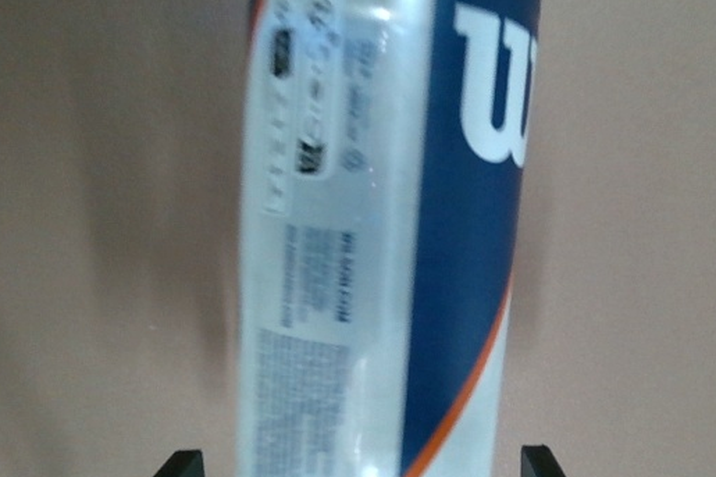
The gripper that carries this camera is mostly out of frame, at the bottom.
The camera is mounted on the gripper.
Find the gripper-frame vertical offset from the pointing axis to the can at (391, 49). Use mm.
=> 109 up
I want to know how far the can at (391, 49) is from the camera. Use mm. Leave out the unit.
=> 107
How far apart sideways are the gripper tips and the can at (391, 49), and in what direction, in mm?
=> 9 right
